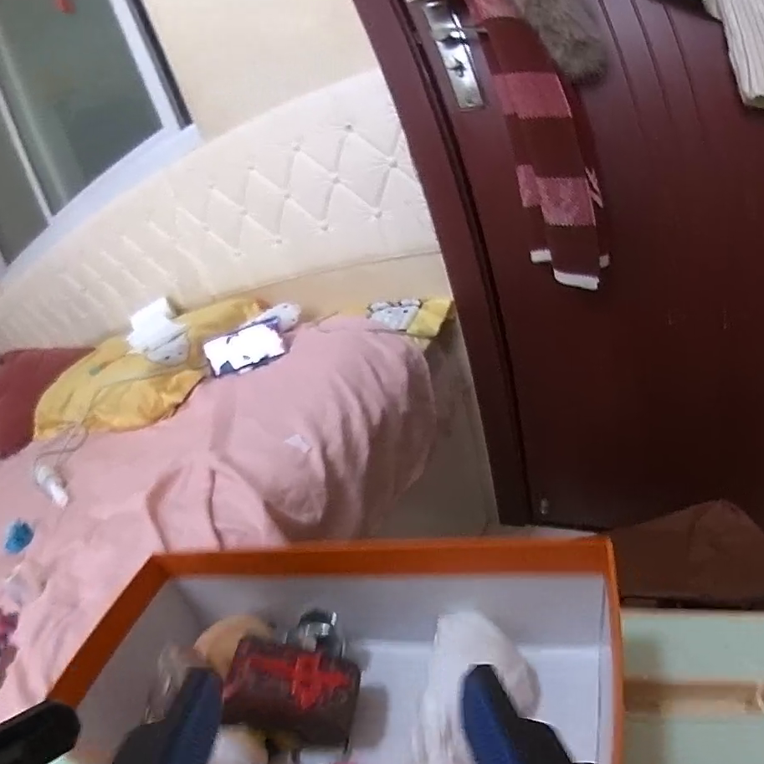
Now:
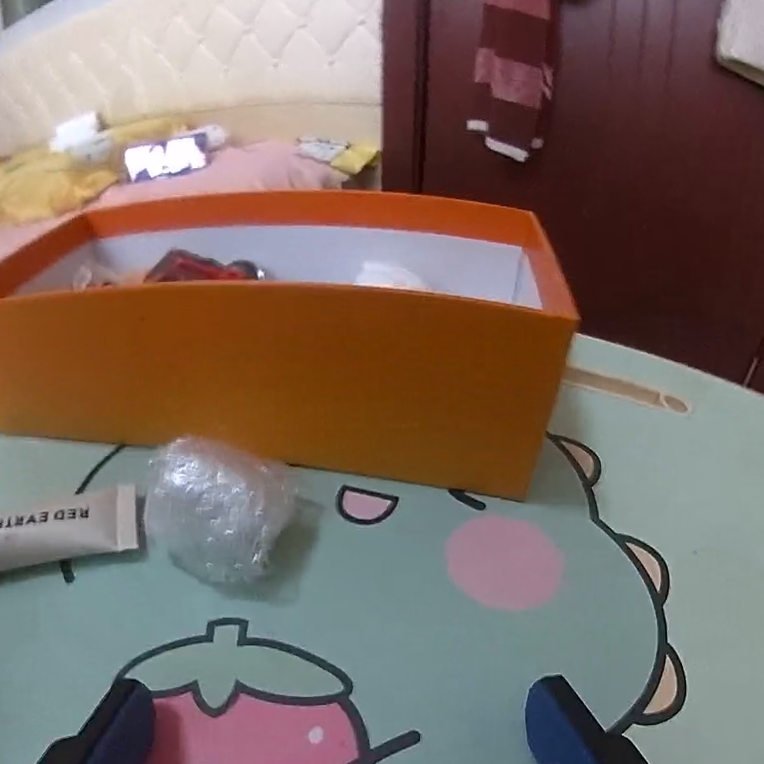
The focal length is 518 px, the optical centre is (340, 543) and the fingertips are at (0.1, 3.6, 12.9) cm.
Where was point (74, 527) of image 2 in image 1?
out of view
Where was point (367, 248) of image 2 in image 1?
[449, 593]
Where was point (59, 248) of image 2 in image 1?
[144, 596]
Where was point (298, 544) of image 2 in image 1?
out of view
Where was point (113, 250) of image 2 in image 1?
[196, 591]
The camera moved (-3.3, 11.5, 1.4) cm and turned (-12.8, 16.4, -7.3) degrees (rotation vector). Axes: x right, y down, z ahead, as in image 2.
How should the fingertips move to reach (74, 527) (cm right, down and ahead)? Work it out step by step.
In image 1: out of view, so can't triangulate
Depth ≈ 14.2 cm
Right of the camera ≈ -8.1 cm
Down from the camera ≈ -0.5 cm
Offset = (right, down, depth) − fingertips = (-8.1, -0.5, 14.2) − (0.1, 3.6, 12.9) = (-8.2, -4.1, 1.3) cm
If I closed now, would that point be between the fingertips? no
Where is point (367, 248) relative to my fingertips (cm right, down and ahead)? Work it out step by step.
In image 1: (449, 593)
Lens distortion: too large to triangulate
Depth ≈ 21.9 cm
Right of the camera ≈ 1.3 cm
Down from the camera ≈ -14.2 cm
Offset = (right, down, depth) − fingertips = (1.3, -14.2, 21.9) − (0.1, 3.6, 12.9) = (1.2, -17.8, 9.0) cm
If I closed now, would that point be between the fingertips? no
